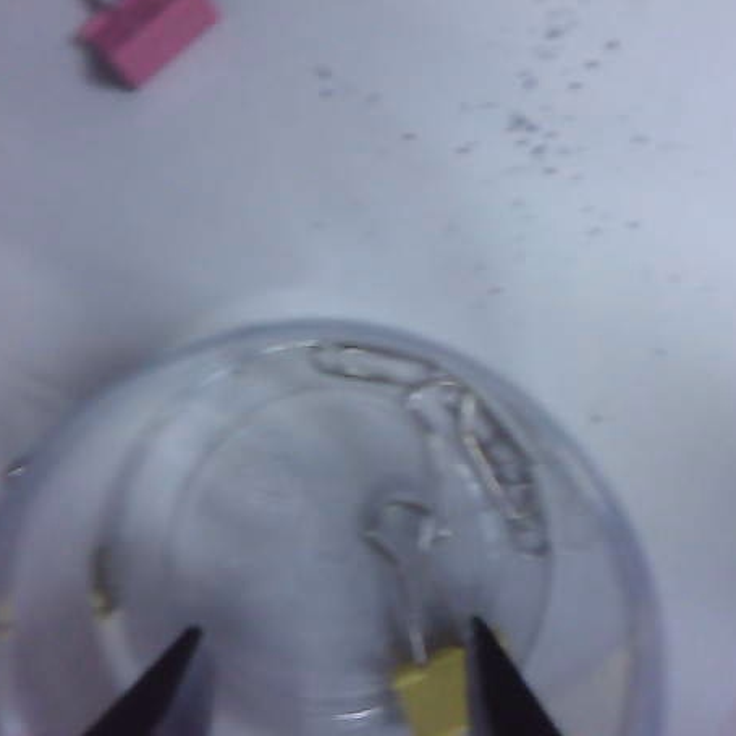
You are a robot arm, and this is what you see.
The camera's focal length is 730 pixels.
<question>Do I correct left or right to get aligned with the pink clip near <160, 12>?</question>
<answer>Looks like left.</answer>
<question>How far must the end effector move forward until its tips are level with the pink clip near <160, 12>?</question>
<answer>108 millimetres more.</answer>
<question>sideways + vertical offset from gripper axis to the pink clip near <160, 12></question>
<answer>Go 45 millimetres to the left and 66 millimetres up.</answer>
